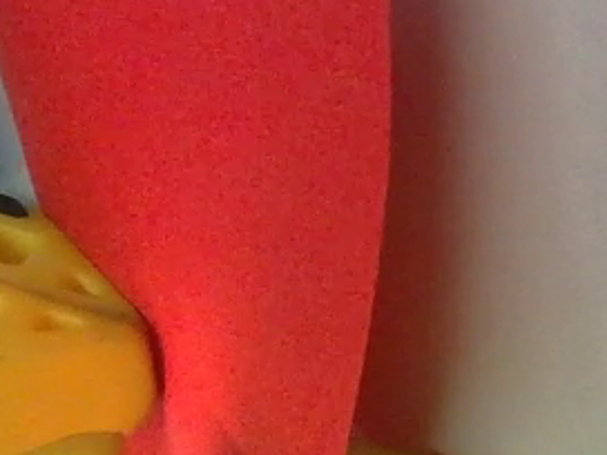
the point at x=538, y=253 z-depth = 7 centimetres.
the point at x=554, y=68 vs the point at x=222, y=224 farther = The point at x=222, y=224.
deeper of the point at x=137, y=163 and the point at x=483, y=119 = The point at x=137, y=163.
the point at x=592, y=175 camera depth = 7 centimetres.
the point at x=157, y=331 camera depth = 12 centimetres.
